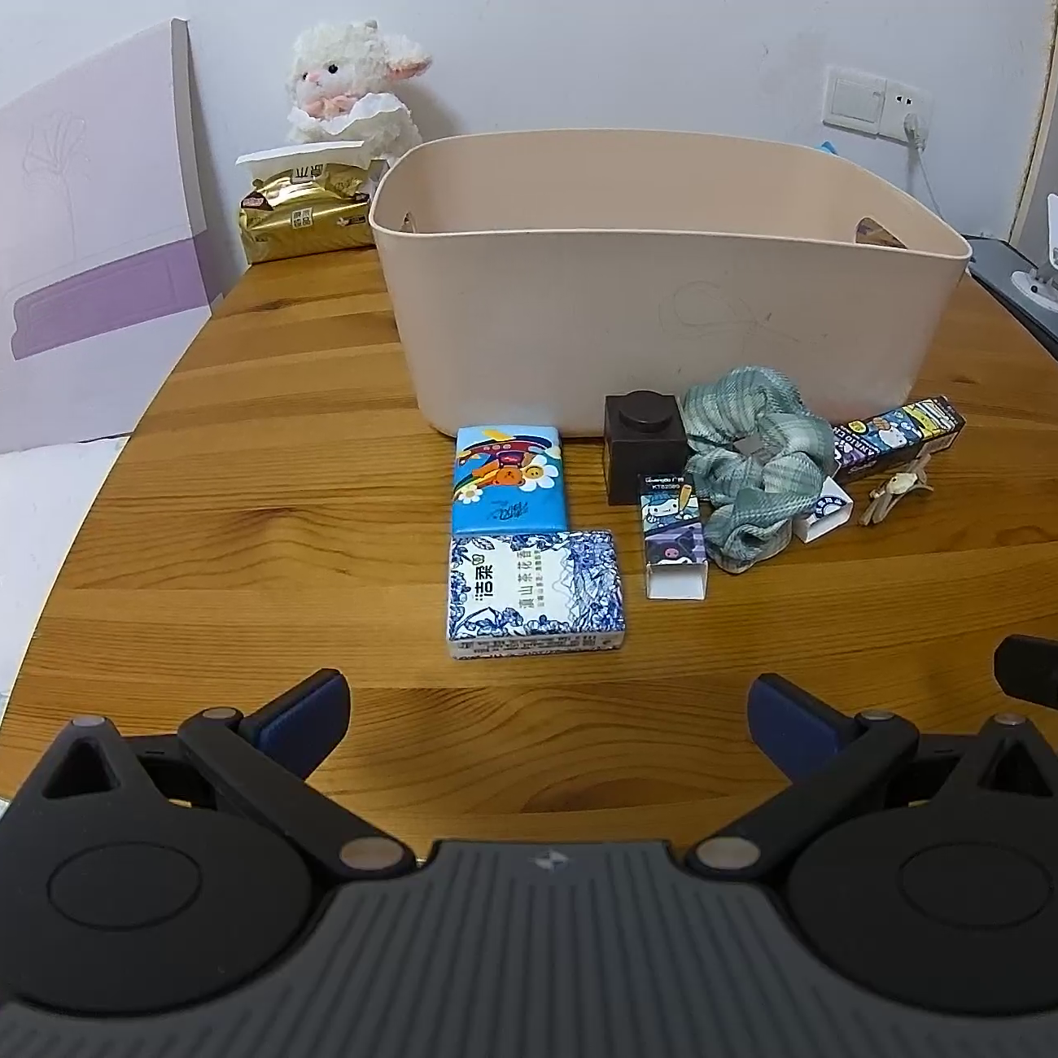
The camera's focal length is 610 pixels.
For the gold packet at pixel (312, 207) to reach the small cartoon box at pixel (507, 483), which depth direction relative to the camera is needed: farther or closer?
closer
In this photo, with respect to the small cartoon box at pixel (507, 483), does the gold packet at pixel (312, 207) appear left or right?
left
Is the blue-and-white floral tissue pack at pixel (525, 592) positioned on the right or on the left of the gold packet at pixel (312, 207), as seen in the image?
right
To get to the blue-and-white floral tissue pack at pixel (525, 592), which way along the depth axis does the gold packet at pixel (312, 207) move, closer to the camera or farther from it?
closer
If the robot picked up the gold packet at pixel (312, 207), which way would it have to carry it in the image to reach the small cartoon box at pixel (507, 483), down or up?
down
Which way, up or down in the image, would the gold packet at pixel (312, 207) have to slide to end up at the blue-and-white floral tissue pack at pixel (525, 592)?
down
